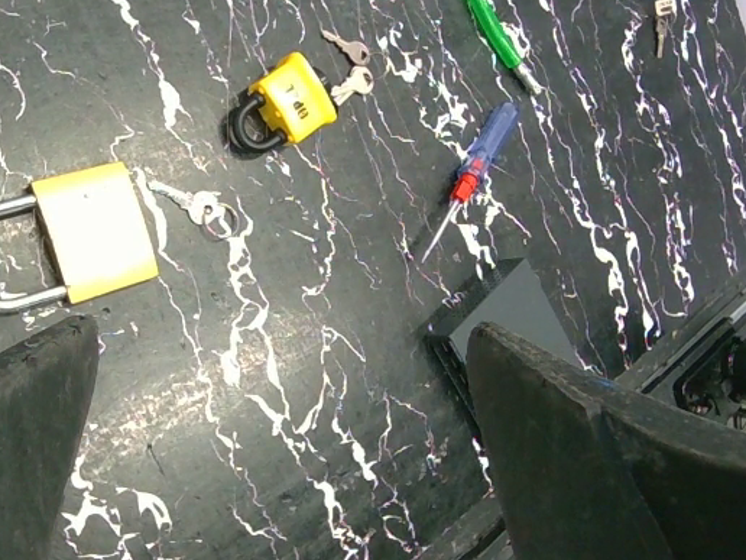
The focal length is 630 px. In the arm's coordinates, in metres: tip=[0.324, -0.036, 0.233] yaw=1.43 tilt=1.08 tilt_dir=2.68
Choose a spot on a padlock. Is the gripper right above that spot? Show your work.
Padlock: at (97, 233)
Spot straight below the gripper: (80, 328)
Gap right in the picture ≈ 0.003 m
Gap up in the picture ≈ 0.049 m
Picture right, in the arm's axes = (cos(yaw), sin(yaw)) = (cos(1.43), sin(1.43)) = (0.140, 0.990)
Picture up, in the arm's axes = (-sin(yaw), cos(yaw)) = (-0.990, 0.140)
Move = gap right * picture right + gap up * picture up = 0.003 * (0.140, 0.990) + 0.049 * (-0.990, 0.140) = (-0.048, 0.010) m
New position = tip + move = (0.324, -0.036) + (-0.048, 0.010) = (0.276, -0.026) m
Length of the move = sqrt((-0.048)^2 + 0.010^2) = 0.049 m
Lined up (within 0.02 m)? 0.049 >= 0.02, so no
